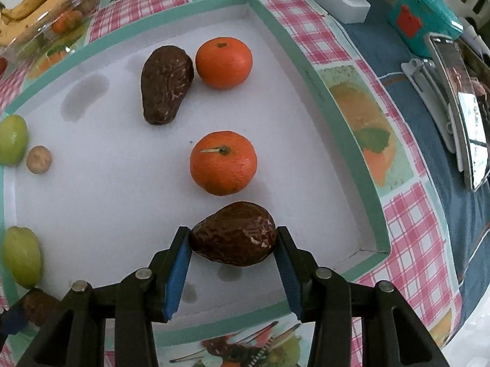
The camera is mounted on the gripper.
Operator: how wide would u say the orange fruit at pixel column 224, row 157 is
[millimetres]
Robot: 35
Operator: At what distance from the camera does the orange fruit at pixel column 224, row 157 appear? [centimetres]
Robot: 10.9
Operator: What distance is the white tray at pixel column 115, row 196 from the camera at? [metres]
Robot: 0.136
